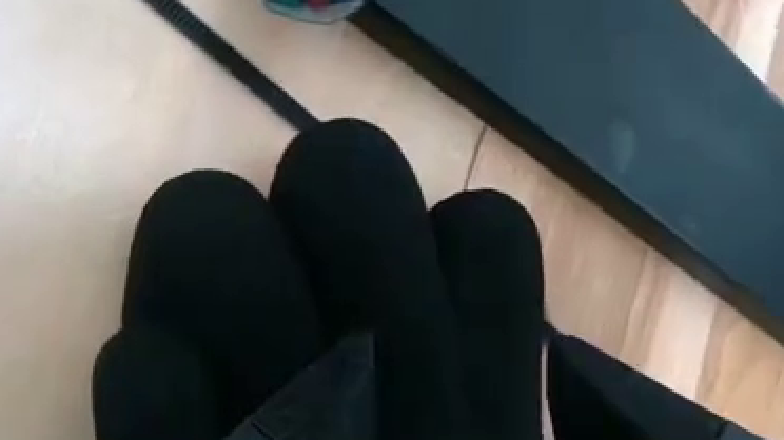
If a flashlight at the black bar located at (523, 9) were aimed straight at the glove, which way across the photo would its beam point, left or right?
left
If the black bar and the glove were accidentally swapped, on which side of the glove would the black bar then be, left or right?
left
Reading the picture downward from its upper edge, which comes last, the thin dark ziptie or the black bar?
the thin dark ziptie
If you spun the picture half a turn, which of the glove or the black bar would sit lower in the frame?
the black bar
